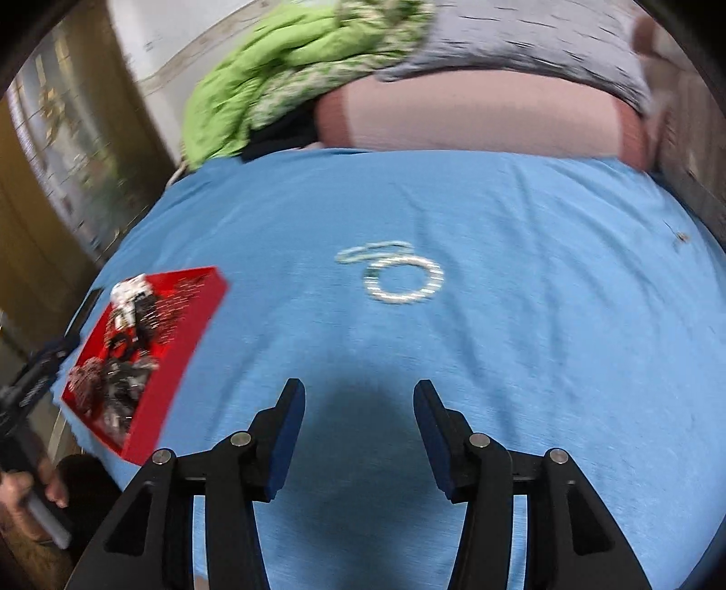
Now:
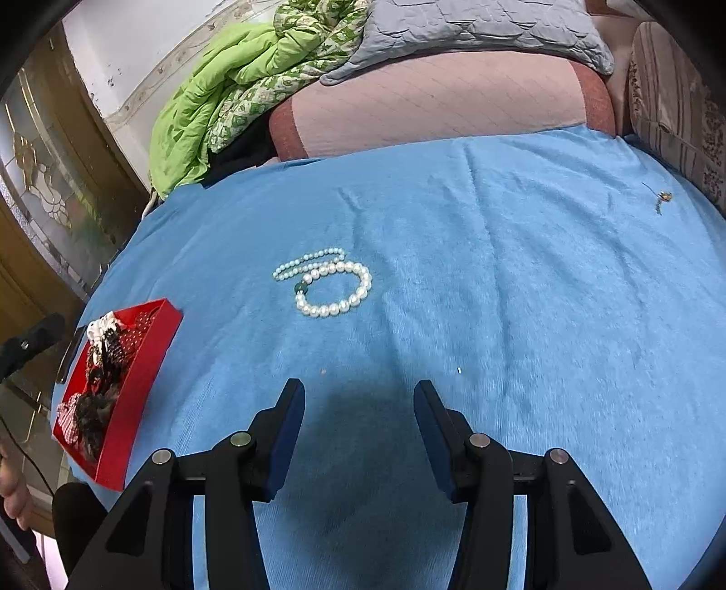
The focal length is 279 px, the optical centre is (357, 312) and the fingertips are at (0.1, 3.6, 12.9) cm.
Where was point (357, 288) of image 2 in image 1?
[426, 281]
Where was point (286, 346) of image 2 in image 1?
[358, 328]
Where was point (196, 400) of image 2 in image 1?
[254, 375]
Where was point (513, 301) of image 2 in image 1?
[563, 312]
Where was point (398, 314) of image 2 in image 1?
[469, 309]
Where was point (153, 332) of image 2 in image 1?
[198, 300]
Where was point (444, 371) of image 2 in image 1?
[511, 363]
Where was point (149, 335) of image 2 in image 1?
[194, 302]
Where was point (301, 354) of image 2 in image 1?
[377, 336]
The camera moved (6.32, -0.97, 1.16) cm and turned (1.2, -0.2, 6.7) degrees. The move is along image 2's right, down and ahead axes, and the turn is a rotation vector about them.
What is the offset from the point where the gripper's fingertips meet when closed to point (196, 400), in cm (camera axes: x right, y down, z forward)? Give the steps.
Match in image 1: (254, 375)
Lens distortion: too large to triangulate
Depth ≈ 21.1 cm
Right of the camera ≈ -14.5 cm
Down from the camera ≈ 7.9 cm
From the fingertips = (right, down, depth) − fingertips = (-14.5, 7.9, 21.1) − (0.1, 3.6, 12.9) = (-14.6, 4.3, 8.2) cm
Between the fingers? no
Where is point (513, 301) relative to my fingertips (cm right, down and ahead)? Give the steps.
Match in image 1: (563, 312)
Lens distortion: too large to triangulate
Depth ≈ 18.4 cm
Right of the camera ≈ 11.6 cm
Down from the camera ≈ -0.8 cm
From the fingertips = (right, down, depth) − fingertips = (11.6, -0.8, 18.4) − (0.1, 3.6, 12.9) = (11.5, -4.4, 5.5) cm
Between the fingers? no
